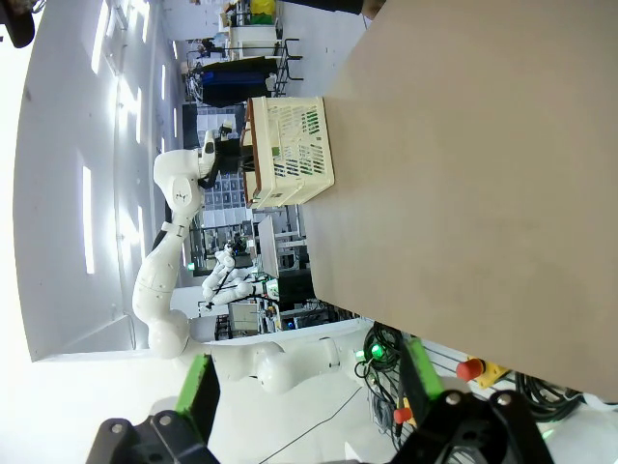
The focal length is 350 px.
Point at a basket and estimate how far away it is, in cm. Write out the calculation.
Location: (291, 156)
Opposite edges: (254, 153), (330, 148)
Apparent span = sqrt((330 - 254)**2 + (153 - 148)**2) = 76 px
Real span ~ 20.3 cm
Depth = focal length * real span / apparent span = 350 * 20.3 / 76 = 93.5 cm
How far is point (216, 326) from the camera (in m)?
5.149
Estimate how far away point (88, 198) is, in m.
2.862
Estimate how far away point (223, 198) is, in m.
5.630
